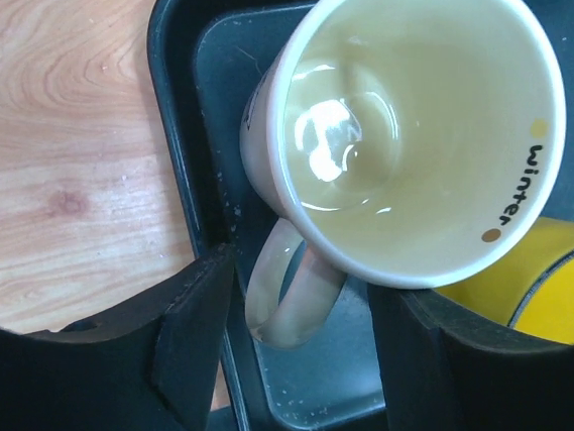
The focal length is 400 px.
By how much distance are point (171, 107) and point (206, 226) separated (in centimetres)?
5.1

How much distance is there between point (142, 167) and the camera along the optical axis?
0.570 feet

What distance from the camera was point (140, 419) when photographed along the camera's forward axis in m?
0.071

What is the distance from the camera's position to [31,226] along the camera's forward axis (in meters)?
0.169

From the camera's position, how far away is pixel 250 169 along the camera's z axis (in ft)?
0.550

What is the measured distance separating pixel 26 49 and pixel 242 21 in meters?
0.088

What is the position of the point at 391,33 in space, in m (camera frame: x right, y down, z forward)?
(0.033, -0.057, 0.121)

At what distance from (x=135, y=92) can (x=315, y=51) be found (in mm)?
80

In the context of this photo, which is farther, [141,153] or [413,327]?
[141,153]

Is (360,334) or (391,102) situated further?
(360,334)

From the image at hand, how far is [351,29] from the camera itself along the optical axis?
12.5cm

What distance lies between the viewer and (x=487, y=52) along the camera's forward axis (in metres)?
0.107

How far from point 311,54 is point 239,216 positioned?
8.0 cm

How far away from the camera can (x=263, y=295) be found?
0.152 meters

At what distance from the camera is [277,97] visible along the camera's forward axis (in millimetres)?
81

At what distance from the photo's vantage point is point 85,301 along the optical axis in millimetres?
178

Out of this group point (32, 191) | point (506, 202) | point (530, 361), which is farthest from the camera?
point (32, 191)

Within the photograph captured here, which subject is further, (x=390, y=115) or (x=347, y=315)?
(x=347, y=315)

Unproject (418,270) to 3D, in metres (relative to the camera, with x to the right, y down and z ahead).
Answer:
(0.035, 0.015, 0.104)

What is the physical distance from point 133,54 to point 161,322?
0.130 m

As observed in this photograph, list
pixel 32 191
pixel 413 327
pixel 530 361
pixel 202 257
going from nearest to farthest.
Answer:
pixel 530 361
pixel 413 327
pixel 202 257
pixel 32 191

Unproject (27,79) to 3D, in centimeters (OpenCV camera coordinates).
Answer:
(-10.5, -5.5, 16.0)
